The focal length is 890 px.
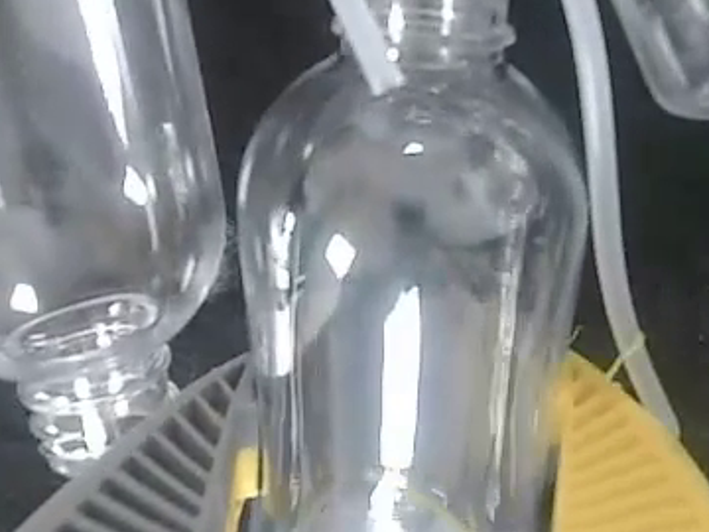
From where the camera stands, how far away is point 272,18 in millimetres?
130

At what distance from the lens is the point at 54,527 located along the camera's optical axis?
0.369 ft

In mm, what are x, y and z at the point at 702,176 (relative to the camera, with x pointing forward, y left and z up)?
(123, -48, 12)

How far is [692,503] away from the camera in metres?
0.117

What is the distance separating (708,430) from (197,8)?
100 millimetres

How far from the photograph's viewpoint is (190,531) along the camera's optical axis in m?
0.117

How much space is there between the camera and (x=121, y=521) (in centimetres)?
11.6

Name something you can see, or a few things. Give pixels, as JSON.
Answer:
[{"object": "clear uncapped bottle", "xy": [406, 227]}]

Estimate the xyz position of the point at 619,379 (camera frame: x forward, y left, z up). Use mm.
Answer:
(135, -40, -17)

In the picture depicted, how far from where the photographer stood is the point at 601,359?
0.135 metres

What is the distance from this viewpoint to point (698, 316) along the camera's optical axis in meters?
0.130

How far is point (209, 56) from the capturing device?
13.5cm
